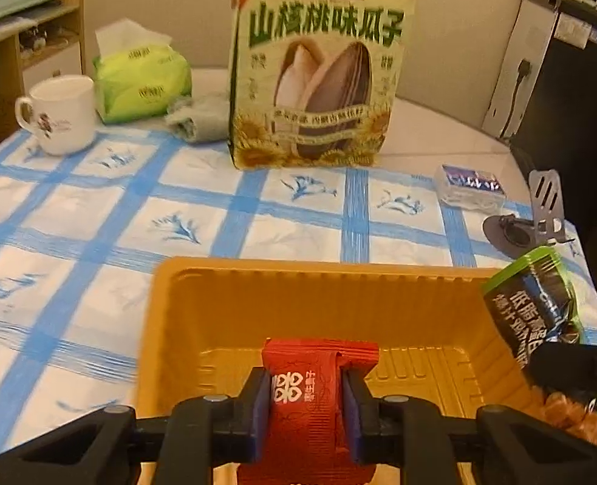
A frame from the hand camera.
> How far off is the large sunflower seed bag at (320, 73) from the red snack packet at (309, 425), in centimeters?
41.8 cm.
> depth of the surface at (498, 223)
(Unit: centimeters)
51.7 cm.
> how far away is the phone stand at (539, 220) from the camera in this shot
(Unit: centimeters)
44.3 cm.
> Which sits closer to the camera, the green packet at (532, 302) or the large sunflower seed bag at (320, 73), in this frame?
The green packet.
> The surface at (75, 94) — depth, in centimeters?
47.3 cm.
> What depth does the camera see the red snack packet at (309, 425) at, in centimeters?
13.2 cm.
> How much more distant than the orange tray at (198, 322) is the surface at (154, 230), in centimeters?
11.2 cm.
